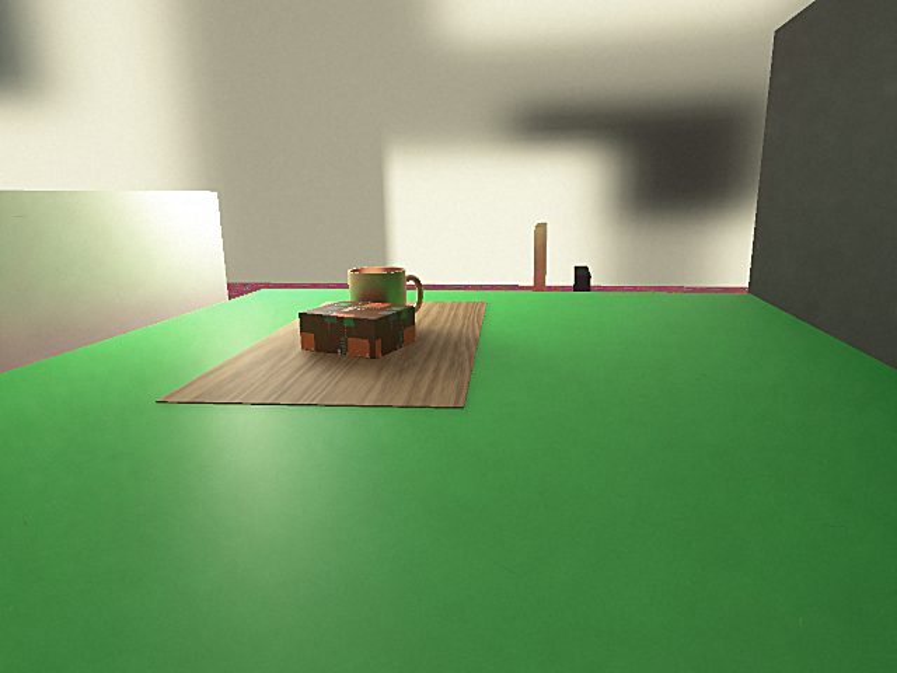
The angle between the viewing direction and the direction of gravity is 76 degrees.
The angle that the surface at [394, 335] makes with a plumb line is 0 degrees.
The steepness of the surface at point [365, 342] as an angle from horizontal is 90 degrees.
